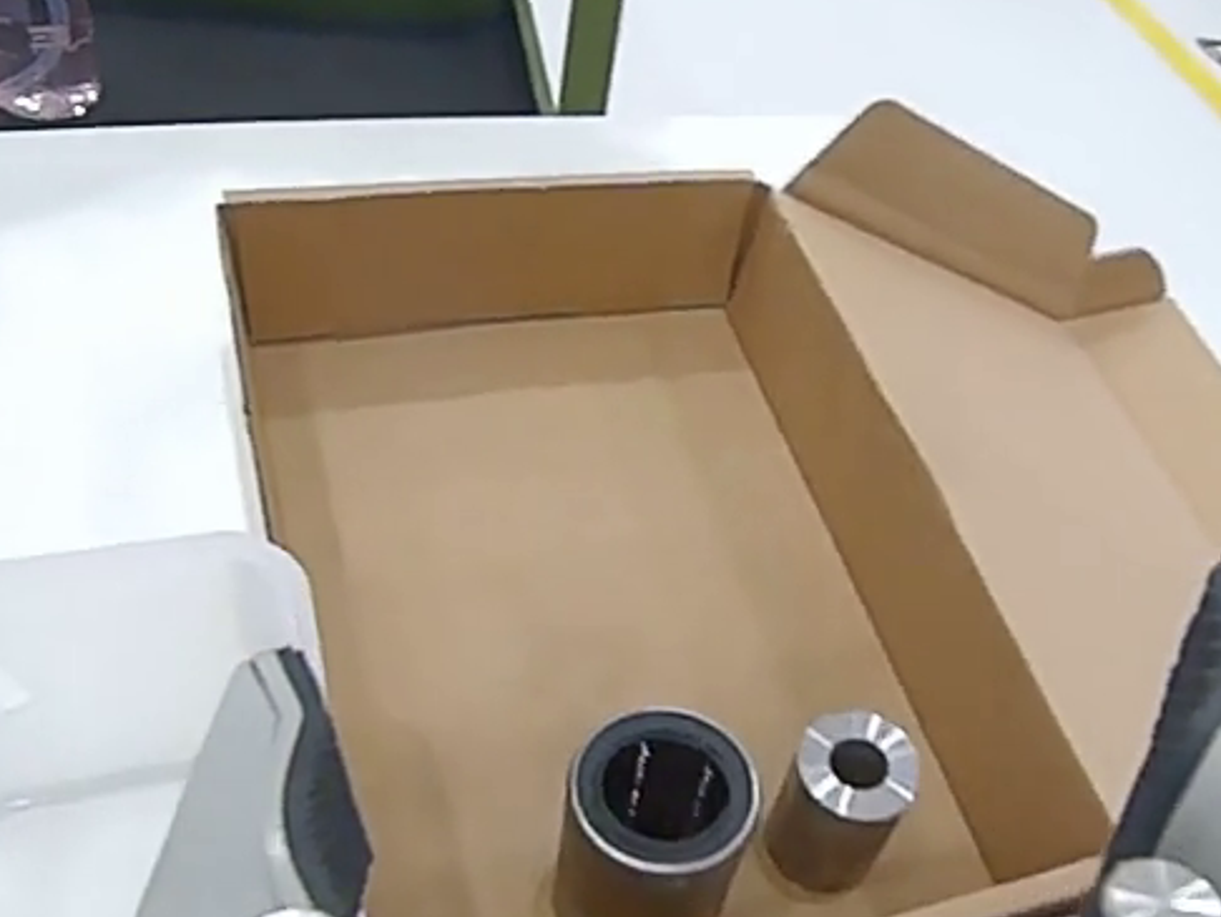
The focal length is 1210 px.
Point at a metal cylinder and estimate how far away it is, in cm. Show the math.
Pixel: (656, 800)
Endpoints: (565, 813), (734, 869)
Size in the image = √((734 - 565)² + (869 - 813)²) = 178 px
Physical size ≈ 4.6 cm
Distance = focal length × physical size / size in the image = 1210 × 4.6 / 178 = 31.3 cm
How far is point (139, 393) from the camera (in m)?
0.455
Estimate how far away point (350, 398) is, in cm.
46.9
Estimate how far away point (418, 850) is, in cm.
37.0
